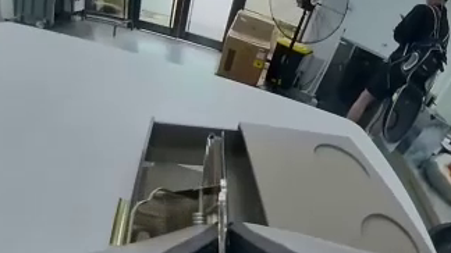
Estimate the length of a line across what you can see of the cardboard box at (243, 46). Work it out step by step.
Actual size ≈ 47.5 cm
Opposite edges: (225, 42), (268, 53)
Apparent size = √((268 - 225)² + (53 - 42)²) = 44 px
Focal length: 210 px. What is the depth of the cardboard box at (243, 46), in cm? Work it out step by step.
Depth = focal length · actual size / apparent size = 210 · 47.5 / 44 = 226.7 cm
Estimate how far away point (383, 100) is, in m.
1.532
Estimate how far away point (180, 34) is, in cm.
295.3
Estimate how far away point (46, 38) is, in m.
0.395
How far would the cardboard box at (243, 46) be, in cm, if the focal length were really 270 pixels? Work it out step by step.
Depth = focal length · actual size / apparent size = 270 · 47.5 / 44 = 291.5 cm
